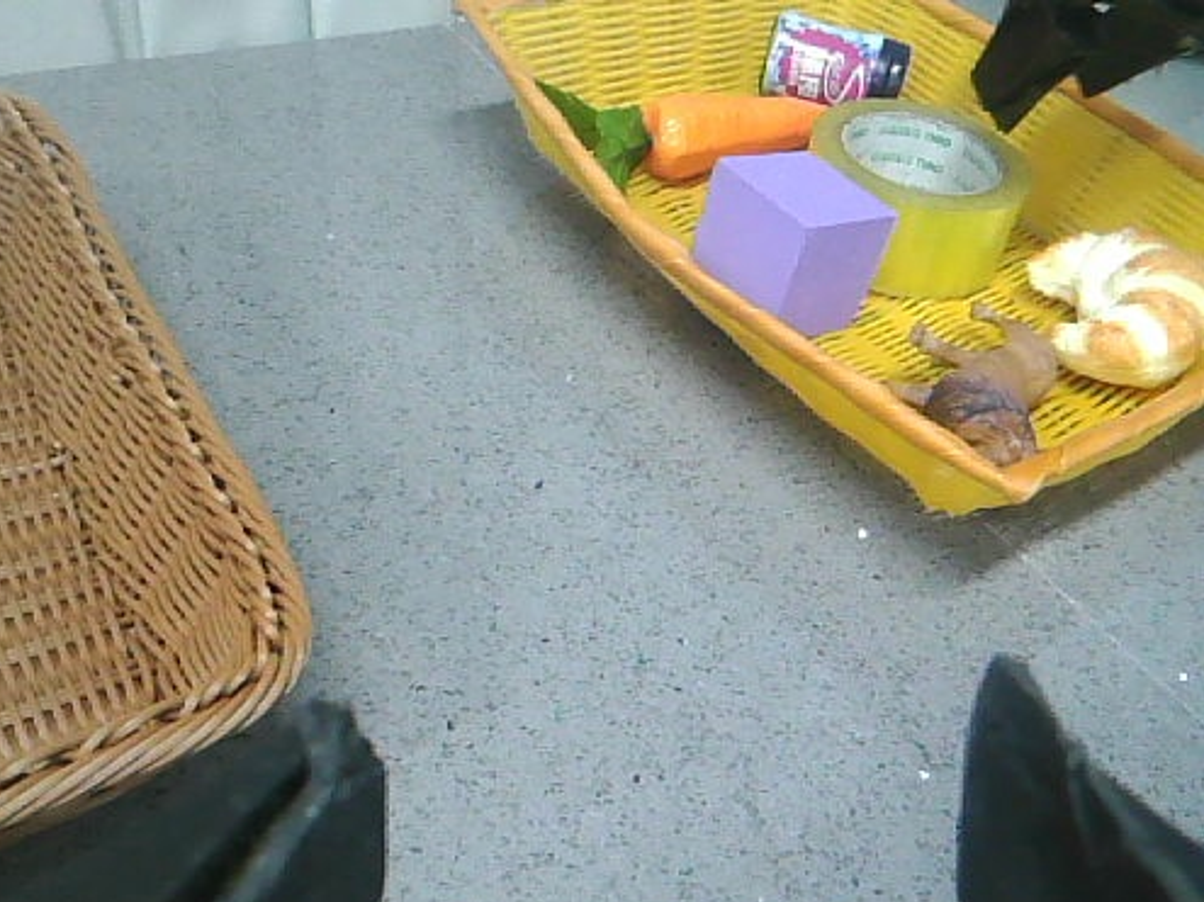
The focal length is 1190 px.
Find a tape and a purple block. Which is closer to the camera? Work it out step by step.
Tape: at (957, 183), depth ≈ 61.5 cm
Purple block: at (794, 237), depth ≈ 49.3 cm
Compare the depths: 49.3 < 61.5
Closer: purple block
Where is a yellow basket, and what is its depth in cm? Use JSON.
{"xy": [1107, 171], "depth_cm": 62.9}
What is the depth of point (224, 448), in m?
0.359
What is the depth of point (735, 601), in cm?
43.6
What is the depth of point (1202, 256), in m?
0.598
